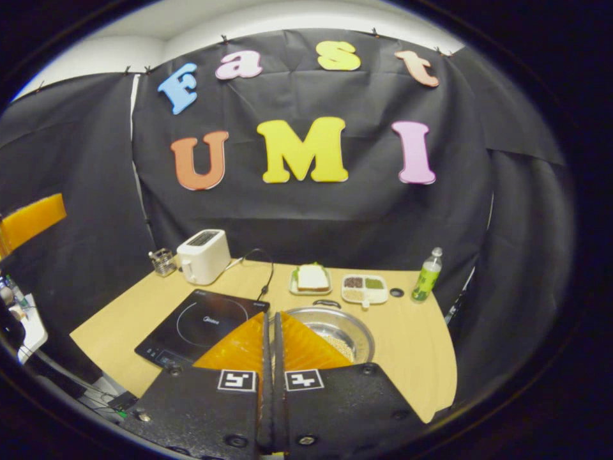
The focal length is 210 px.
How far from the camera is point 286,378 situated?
6.4cm

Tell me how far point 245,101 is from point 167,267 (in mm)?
908

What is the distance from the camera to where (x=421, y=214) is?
2.715ft

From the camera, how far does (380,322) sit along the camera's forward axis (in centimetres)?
54.1

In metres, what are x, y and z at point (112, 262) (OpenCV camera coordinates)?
(-0.922, 0.176, 0.650)

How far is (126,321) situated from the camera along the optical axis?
400mm

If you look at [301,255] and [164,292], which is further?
[301,255]

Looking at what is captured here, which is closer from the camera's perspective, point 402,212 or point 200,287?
point 200,287

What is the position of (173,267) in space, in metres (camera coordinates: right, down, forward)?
(-0.559, 0.182, 0.728)

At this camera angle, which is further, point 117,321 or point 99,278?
point 99,278

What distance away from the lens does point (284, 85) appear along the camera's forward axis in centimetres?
70.9

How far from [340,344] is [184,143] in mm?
1088

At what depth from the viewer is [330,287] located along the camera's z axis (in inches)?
27.20

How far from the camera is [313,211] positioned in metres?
0.899

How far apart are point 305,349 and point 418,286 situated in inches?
24.60

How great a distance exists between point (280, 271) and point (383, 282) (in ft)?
1.360

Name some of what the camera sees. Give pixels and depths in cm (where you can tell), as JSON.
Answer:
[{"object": "small glass cup", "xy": [164, 262]}, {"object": "flat black induction cooktop", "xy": [193, 326], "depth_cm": 42.2}, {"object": "light wooden table", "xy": [126, 320], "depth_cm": 40.5}, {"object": "round shiny metal pot", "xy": [335, 326], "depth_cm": 49.8}, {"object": "green plastic bottle", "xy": [426, 276], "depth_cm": 54.5}, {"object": "white two-slot toaster", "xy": [203, 256], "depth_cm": 64.9}]

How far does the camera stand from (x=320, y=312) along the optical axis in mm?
505
